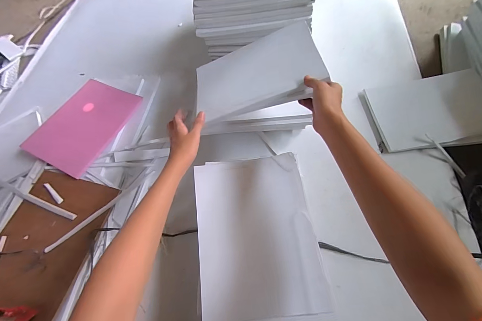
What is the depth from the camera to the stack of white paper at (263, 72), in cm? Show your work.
Edges: (196, 109), (320, 54)
True span parallel to the image plane ~ 28.5 cm
Span in pixels = sqrt((320 - 196)**2 + (109 - 54)**2) = 136 px
Focal length ~ 240 px
Distance from the camera = focal length * true span / span in pixels = 240 * 28.5 / 136 = 50.3 cm
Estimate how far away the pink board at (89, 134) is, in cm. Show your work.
Edges: (117, 88), (48, 164)
True span parallel to the image plane ~ 28.5 cm
Span in pixels = sqrt((117 - 48)**2 + (164 - 88)**2) = 103 px
Distance from the camera = focal length * true span / span in pixels = 240 * 28.5 / 103 = 66.4 cm
